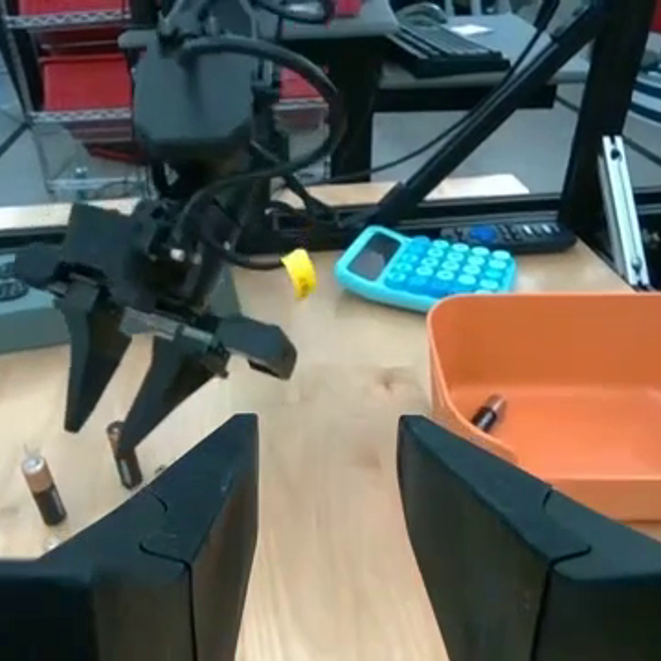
[INFO] Wrist image vertical direction from the tool axis for the dark battery at [35, 470]: Down.
[INFO] the dark battery at [35, 470] distance to camera: 341 millimetres.
[INFO] L/R of the dark battery at [35, 470] w.r.t. gripper: Left.
